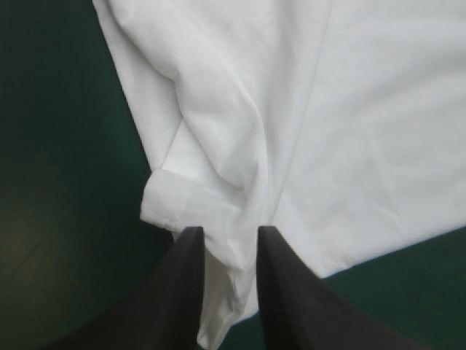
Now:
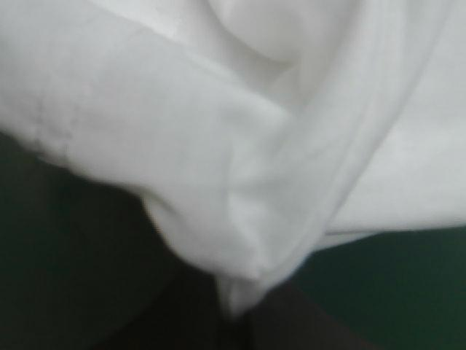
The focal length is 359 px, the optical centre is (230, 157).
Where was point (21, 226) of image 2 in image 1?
[127, 261]
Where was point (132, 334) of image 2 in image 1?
on the gripper
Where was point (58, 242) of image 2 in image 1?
[142, 270]
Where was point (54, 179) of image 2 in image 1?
[147, 238]
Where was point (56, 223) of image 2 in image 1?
[143, 260]
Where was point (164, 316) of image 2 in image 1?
on the gripper
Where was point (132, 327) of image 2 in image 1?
on the gripper
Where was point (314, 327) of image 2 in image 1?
on the gripper
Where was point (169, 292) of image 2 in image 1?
on the gripper
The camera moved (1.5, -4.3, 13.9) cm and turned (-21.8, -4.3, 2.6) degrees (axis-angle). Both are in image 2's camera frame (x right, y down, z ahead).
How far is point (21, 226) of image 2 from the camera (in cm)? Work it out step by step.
In image 1: (127, 261)
Lens distortion: small
With the camera's turn undone = (127, 261) rotated by (21.8, 4.3, -2.6) degrees = (161, 125)
Parallax in x = 161 − 21 = 140 px
Pixels from centre = 161 − 230 = -69 px
Depth = (focal length × move right − pixels from centre × move ahead) ÷ parallax = (359 × 1.5 − (-69) × 13.9) ÷ 140 = (538.5 − (-959.1)) ÷ 140 = 1497.6 ÷ 140 = 10.7 cm
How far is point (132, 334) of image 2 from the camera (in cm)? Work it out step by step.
In image 1: it moves with the camera, so can't triangulate
Depth by eye ≈ 6.2 cm
